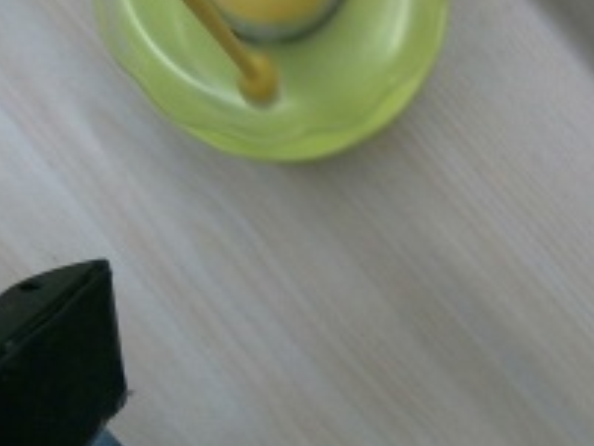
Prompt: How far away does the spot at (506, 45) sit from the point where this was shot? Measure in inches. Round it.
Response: That's 8 in.

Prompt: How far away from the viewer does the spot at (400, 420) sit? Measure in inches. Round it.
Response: I'd say 8 in.

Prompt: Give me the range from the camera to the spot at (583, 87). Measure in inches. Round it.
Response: It's about 8 in away.

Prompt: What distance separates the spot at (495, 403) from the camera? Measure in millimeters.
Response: The camera is 197 mm from the spot at (495, 403).

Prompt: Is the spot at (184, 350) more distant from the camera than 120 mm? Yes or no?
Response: yes

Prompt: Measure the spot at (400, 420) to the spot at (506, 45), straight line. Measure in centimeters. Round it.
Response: Roughly 12 cm.

